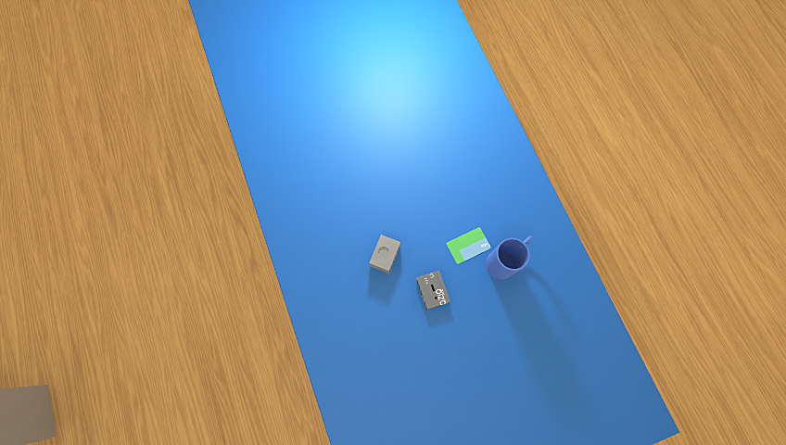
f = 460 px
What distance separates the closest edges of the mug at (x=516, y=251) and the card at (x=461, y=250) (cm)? roughly 0.9 cm
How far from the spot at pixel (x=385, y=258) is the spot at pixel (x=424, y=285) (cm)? roughly 10.3 cm
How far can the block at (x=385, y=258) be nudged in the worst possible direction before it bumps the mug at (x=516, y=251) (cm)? roughly 19.2 cm
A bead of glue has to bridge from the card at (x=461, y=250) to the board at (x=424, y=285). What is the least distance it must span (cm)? roughly 4.4 cm
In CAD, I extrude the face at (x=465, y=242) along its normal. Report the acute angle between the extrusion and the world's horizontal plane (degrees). roughly 90°
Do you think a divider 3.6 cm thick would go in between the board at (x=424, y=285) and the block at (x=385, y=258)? yes
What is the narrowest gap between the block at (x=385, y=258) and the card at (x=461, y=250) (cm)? roughly 10.2 cm
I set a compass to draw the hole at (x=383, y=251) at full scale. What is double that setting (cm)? roughly 2.3 cm
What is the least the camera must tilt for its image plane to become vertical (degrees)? roughly 74°
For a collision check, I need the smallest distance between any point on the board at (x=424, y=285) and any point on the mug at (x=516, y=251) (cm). roughly 10.3 cm
